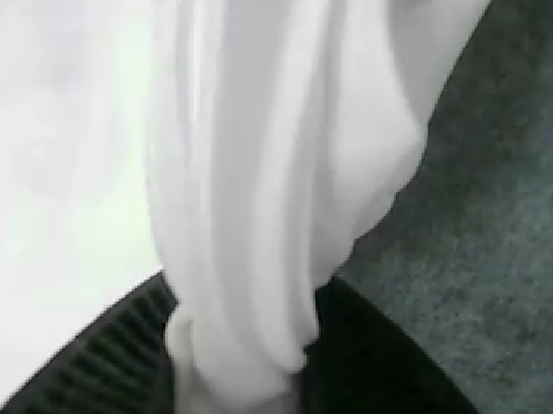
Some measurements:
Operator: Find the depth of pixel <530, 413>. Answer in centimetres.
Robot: 20.1 cm
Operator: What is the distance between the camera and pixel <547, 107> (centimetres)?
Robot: 16.6 cm
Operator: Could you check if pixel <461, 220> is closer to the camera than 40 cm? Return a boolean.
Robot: true
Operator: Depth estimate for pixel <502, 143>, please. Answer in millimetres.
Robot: 170 mm
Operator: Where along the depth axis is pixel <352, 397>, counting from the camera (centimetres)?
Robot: 9.6 cm
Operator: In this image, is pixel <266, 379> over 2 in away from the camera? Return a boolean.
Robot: true
